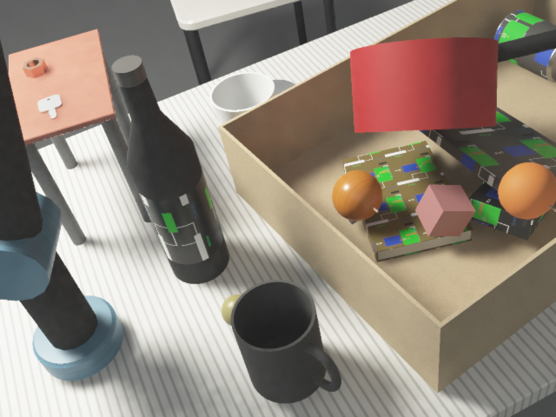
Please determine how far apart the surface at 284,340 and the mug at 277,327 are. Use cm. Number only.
2.0
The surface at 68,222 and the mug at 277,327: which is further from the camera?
surface at 68,222
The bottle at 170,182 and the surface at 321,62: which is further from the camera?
surface at 321,62
